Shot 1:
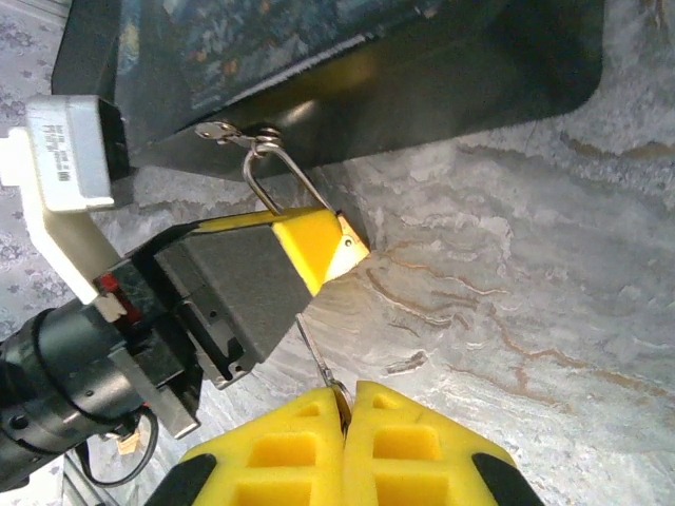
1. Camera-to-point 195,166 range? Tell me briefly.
Close to 241 mm.
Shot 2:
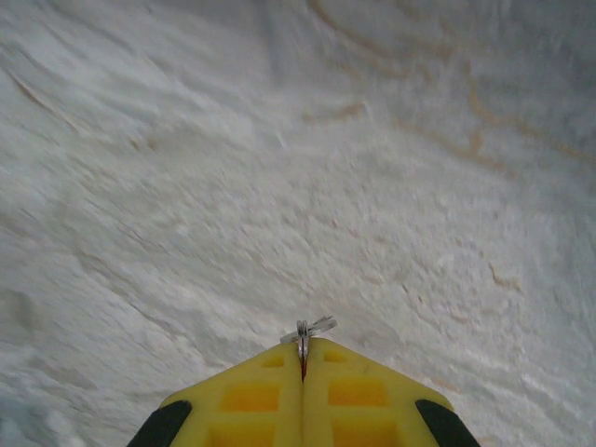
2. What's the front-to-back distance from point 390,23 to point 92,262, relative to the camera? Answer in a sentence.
Point 92,262 sits 32 mm further back.
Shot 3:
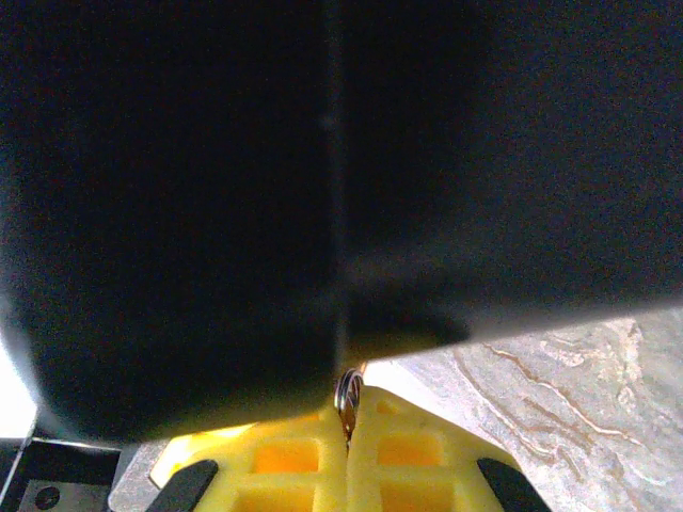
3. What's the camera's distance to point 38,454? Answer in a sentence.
Its depth is about 124 mm.
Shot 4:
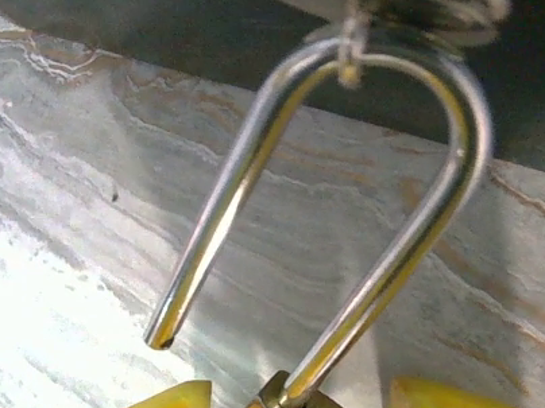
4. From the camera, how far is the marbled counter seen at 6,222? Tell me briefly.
Close to 133 mm.
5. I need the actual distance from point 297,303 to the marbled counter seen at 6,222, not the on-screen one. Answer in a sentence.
It's about 78 mm.
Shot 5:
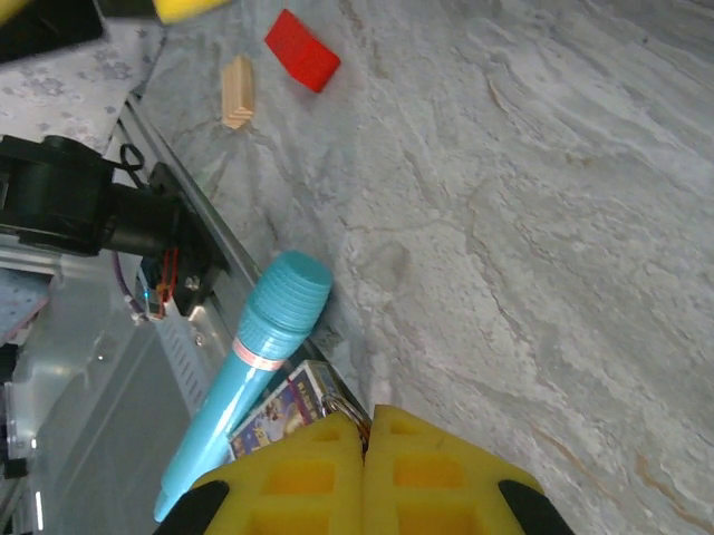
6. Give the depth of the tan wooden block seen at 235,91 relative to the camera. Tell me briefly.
385 mm from the camera.
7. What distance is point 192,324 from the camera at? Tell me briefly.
About 389 mm from the camera.
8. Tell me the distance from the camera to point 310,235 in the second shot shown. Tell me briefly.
146 mm.
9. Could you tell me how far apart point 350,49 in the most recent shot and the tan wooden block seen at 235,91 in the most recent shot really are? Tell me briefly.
Just about 126 mm.
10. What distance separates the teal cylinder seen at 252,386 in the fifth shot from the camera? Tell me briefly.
276 mm or so.
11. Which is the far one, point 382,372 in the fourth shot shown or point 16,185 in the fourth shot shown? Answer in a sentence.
Point 16,185 in the fourth shot shown lies farther out.
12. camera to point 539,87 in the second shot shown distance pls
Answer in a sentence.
Point 539,87 in the second shot shown sits about 126 mm away.
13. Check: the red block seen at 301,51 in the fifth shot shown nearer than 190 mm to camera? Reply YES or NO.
NO
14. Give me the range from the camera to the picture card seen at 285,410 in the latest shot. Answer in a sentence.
The picture card seen at 285,410 in the latest shot sits about 264 mm away.
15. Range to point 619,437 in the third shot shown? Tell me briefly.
About 87 mm from the camera.
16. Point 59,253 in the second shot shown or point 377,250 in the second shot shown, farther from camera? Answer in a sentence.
It's point 59,253 in the second shot shown.
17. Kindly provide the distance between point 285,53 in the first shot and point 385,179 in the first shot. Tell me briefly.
Close to 93 mm.
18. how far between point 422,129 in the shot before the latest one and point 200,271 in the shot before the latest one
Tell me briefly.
Estimated: 50 mm.
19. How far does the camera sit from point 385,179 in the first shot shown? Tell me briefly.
204 mm, roughly.
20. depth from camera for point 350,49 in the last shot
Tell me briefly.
Maybe 312 mm.
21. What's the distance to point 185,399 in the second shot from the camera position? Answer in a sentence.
That's 65 mm.
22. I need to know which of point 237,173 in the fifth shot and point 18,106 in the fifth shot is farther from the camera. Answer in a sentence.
The more distant is point 18,106 in the fifth shot.
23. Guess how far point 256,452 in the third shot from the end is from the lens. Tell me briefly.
68 mm, roughly.
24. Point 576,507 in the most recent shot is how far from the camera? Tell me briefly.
Around 171 mm.
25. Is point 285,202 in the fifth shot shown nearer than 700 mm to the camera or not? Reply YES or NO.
YES
